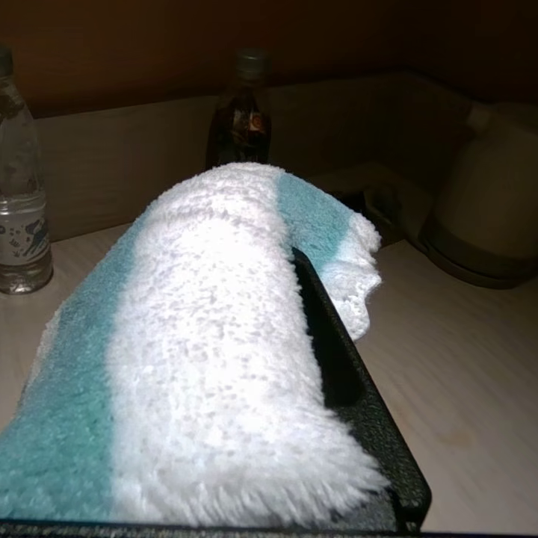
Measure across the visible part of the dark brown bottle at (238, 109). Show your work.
Physical size ~ 5.2 cm
Opposite edges: (216, 107), (269, 112)
Apparent size = sqrt((269 - 216)**2 + (112 - 107)**2) = 53 px
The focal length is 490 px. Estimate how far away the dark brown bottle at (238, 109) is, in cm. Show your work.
Distance from the camera = focal length * physical size / apparent size = 490 * 5.2 / 53 = 48.1 cm
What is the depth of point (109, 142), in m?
0.522
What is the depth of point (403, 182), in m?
0.775
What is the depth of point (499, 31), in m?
0.629
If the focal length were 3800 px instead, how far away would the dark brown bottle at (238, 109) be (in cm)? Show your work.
Distance from the camera = focal length * physical size / apparent size = 3800 * 5.2 / 53 = 372.8 cm
